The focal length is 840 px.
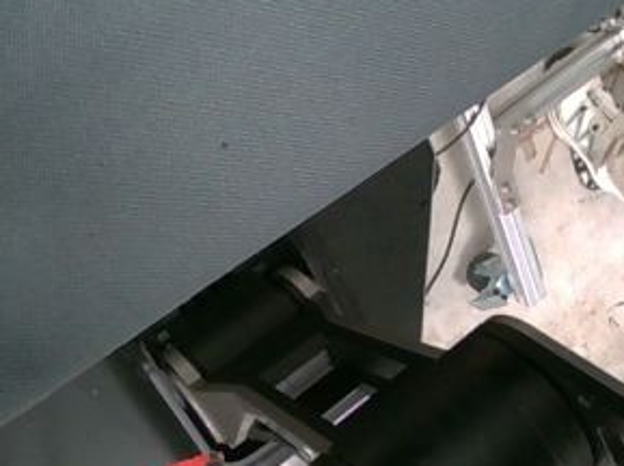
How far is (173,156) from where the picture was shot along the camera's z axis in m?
0.195

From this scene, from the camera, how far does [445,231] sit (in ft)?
4.231

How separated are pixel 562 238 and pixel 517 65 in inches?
49.91

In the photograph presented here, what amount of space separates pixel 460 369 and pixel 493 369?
0.021 m

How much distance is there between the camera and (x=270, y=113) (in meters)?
0.204

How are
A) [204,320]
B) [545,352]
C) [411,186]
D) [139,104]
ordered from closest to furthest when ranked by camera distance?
[139,104], [545,352], [204,320], [411,186]

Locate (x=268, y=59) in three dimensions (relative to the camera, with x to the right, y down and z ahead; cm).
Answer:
(-0.9, -4.0, 20.1)

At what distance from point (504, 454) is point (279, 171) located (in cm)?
33.5

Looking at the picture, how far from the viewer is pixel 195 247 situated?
0.668ft

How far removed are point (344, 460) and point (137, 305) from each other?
33.1 centimetres

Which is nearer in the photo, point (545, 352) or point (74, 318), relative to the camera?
point (74, 318)

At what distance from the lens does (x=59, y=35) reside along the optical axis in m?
0.177

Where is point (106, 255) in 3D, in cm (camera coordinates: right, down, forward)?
(-4.5, 0.5, 19.3)

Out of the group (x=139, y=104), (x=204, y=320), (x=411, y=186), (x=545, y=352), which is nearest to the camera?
(x=139, y=104)

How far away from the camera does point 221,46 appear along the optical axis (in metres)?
0.194

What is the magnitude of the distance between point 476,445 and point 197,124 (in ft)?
1.144

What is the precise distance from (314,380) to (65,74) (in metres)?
0.623

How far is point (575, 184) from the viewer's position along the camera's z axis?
56.21 inches

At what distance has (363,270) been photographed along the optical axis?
36.68 inches

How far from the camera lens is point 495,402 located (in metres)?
0.499

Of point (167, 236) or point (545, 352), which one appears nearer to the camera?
point (167, 236)

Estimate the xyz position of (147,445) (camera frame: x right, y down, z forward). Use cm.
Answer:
(-16.5, 21.7, 86.3)
